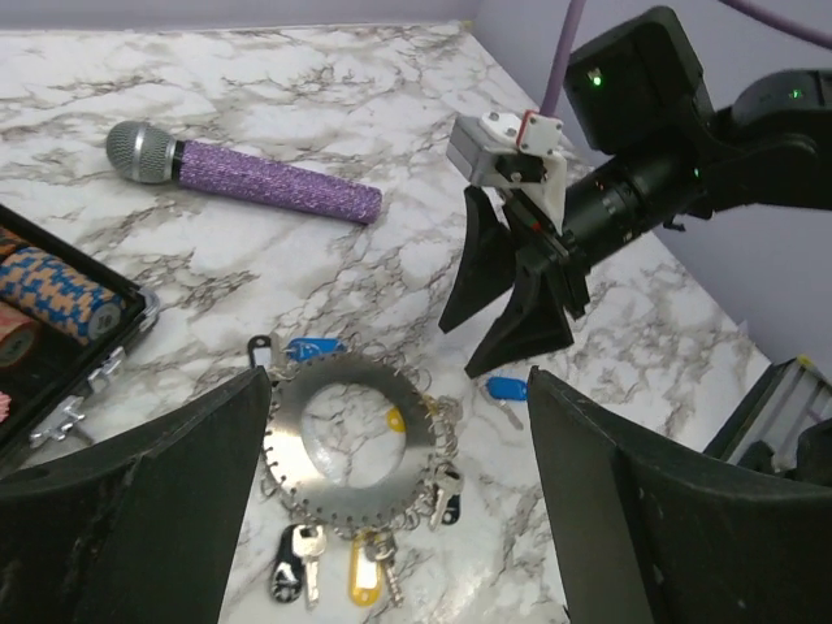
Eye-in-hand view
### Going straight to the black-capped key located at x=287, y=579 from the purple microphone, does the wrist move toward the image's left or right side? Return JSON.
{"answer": "right"}

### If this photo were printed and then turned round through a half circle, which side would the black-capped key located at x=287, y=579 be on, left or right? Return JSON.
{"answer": "right"}

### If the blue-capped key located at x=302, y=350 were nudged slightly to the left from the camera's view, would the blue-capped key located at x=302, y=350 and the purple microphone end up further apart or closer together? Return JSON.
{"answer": "closer together"}

